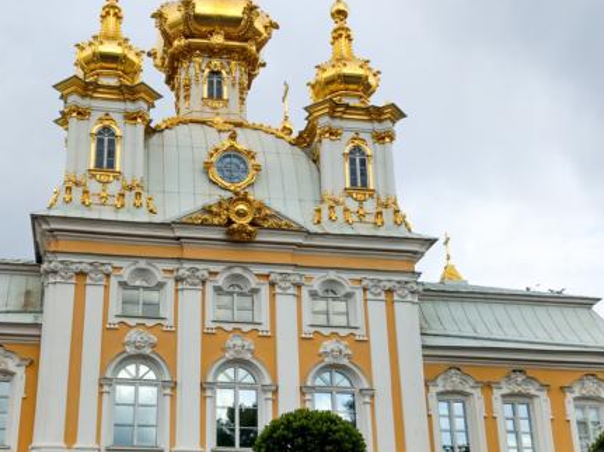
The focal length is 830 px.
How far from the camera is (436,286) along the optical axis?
31530 mm

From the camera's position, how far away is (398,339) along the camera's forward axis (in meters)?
26.9

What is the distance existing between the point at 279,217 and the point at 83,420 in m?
8.97

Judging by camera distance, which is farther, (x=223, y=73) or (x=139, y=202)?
(x=223, y=73)

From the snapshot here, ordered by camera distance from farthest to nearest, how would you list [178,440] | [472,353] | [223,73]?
[223,73]
[472,353]
[178,440]

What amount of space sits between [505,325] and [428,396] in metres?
5.02

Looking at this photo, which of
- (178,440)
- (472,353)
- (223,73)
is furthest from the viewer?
(223,73)

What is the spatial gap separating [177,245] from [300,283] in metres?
4.13

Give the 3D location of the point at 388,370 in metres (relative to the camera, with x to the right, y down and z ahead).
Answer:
(2.72, 4.54, 26.31)

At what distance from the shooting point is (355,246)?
90.4ft

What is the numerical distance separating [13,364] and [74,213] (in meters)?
5.10

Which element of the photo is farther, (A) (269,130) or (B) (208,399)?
(A) (269,130)

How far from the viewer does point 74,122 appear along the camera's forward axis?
2734 cm

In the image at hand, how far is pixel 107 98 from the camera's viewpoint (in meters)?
27.9

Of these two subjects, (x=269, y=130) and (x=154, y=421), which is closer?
(x=154, y=421)

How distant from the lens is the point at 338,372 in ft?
85.6

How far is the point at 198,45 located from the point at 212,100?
2485 mm

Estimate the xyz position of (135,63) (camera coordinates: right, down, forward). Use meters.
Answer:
(-5.84, -5.68, 29.17)

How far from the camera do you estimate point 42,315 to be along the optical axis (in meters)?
24.8

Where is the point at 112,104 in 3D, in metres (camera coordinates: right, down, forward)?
(-6.37, -4.11, 27.90)

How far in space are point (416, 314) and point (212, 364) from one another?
7.03 meters

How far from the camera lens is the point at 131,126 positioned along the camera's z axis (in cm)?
2783

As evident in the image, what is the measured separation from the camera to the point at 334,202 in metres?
28.6
